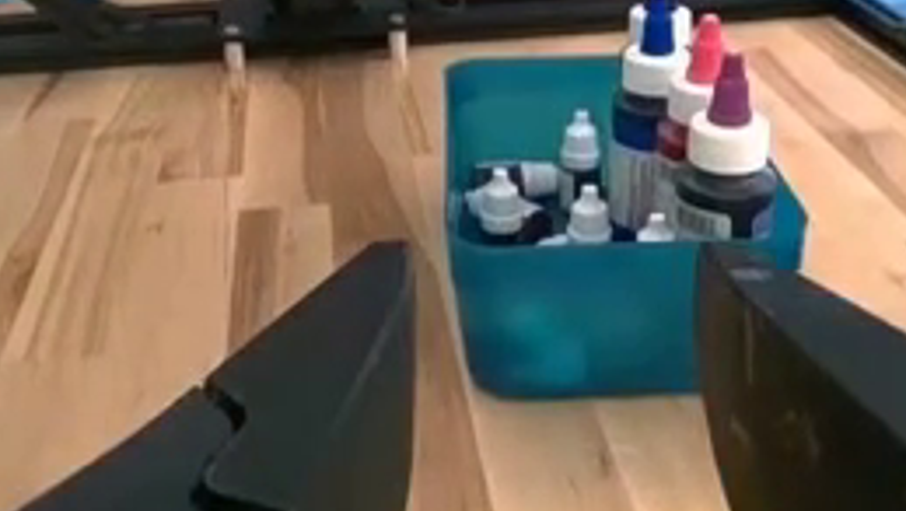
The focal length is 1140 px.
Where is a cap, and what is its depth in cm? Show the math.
Location: (732, 141)
Edge pixels: (729, 54), (729, 173)
Apparent size = 173 - 54 = 119 px
Actual size ≈ 4.1 cm
Distance from the camera = focal length × actual size / apparent size = 1140 × 4.1 / 119 = 39.3 cm
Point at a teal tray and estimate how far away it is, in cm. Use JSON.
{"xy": [575, 327], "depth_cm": 38.9}
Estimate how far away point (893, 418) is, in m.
0.07
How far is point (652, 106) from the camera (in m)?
0.45
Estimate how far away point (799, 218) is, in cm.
39.0
